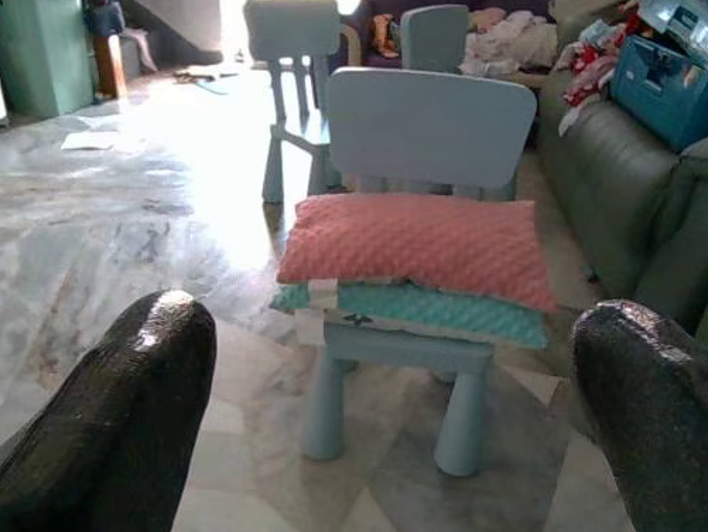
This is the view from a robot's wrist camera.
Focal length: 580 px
From the viewpoint of this photo, the surface at (354, 198) is 1047 millimeters away.
The distance separating the surface at (233, 317) and the surface at (476, 402) is roughly 711 millimeters.
Between the surface at (707, 33) and the surface at (468, 303), the one that lies farther from the camera is the surface at (707, 33).
Measured from the camera, the farther of the surface at (267, 515) and the surface at (233, 317) is the surface at (233, 317).
The distance from the surface at (707, 33) to the surface at (334, 198) is 934 millimeters.
The surface at (476, 402) sits 1013 millimeters from the camera.
The depth of the surface at (334, 198) is 1057 millimeters.
